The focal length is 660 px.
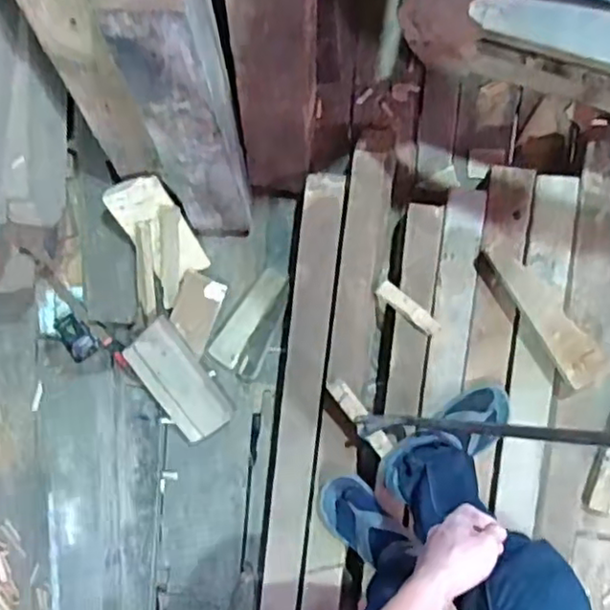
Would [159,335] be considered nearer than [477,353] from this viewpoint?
No

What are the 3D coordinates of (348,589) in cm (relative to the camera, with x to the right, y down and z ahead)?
(8.8, 57.5, 125.9)

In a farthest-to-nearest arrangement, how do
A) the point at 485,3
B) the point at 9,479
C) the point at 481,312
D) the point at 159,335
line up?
the point at 9,479 > the point at 159,335 > the point at 481,312 > the point at 485,3

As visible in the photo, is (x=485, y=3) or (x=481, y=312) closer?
(x=485, y=3)

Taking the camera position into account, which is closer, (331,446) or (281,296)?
(331,446)

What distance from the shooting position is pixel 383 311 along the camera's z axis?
4.231ft

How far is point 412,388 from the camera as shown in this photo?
3.893 ft

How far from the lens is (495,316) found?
116.9 centimetres

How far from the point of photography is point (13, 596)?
1.441 metres

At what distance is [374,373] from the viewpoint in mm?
1309

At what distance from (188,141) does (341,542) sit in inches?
30.30

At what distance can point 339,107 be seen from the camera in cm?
128.3

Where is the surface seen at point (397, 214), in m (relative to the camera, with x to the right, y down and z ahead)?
(0.184, -0.170, 1.307)

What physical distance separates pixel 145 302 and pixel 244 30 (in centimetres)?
57.8

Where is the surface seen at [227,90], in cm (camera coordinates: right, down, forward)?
(-11.8, -32.7, 107.5)

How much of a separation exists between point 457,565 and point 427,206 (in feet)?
2.451

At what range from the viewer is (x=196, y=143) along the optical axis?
3.523 feet

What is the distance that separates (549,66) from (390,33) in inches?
11.49

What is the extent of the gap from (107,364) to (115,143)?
1.495 feet

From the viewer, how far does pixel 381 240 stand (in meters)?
1.191

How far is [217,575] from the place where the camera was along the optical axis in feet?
4.542

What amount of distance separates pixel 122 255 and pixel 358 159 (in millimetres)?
500

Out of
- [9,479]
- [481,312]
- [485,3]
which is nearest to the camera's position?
[485,3]
